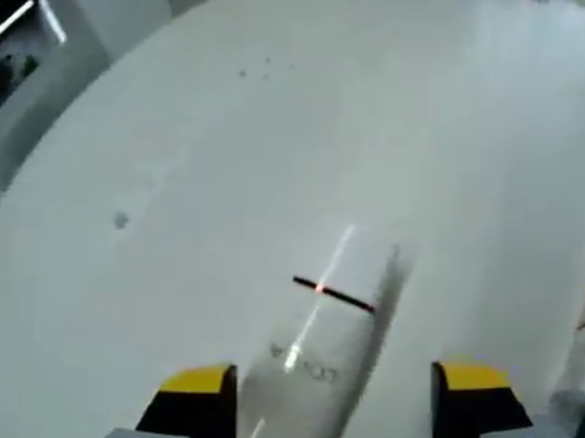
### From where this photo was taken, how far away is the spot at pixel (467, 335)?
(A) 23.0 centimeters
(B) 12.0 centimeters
(B)

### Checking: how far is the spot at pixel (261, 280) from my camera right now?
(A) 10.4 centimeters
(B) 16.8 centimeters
(B)

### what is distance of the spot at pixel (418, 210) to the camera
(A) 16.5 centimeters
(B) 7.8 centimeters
(A)

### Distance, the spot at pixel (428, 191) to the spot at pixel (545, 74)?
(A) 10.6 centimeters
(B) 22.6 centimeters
(B)

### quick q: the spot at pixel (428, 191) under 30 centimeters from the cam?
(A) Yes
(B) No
(A)

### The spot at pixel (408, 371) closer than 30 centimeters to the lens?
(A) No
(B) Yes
(B)

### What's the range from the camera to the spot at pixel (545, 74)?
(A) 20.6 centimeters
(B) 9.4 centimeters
(A)

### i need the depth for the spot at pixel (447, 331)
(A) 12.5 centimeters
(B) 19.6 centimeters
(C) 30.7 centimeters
(A)

